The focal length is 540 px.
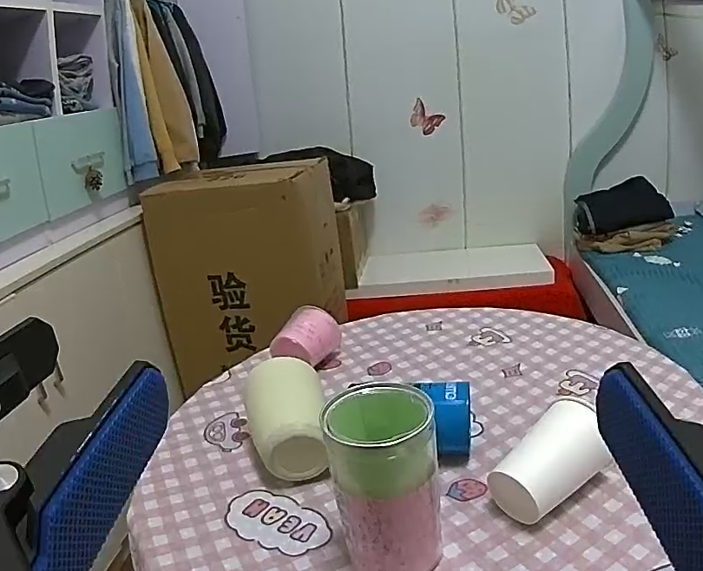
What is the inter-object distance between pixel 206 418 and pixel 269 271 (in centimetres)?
77.2

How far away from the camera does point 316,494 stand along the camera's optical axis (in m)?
0.44

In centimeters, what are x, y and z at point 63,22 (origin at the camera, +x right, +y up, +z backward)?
(-80.9, 69.3, -119.2)

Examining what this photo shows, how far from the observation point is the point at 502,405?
0.52m

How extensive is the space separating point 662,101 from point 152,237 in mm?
1772

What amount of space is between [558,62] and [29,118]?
5.470 ft

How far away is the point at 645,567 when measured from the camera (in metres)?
0.30

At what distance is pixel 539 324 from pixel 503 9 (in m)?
1.42

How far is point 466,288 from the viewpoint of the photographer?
1655 millimetres

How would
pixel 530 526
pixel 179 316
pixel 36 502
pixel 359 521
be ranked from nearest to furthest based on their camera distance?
pixel 36 502 → pixel 359 521 → pixel 530 526 → pixel 179 316

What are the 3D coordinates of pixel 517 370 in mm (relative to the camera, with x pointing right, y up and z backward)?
(185, -98, -579)

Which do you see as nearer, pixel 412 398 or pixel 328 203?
pixel 412 398

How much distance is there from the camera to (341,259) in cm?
168.7

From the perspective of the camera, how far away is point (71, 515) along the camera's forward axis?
0.08 meters

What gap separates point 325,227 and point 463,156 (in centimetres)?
68.3

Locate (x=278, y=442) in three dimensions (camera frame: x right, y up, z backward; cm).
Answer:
(-6.0, -13.0, -42.7)

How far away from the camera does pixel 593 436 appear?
0.36 m

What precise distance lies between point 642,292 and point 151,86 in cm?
149.3

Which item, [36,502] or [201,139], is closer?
[36,502]

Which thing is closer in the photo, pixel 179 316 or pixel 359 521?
pixel 359 521

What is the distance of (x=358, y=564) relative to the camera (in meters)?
0.34

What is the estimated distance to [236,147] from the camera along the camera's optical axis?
6.163 feet

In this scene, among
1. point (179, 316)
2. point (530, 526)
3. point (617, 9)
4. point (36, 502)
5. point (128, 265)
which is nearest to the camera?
point (36, 502)
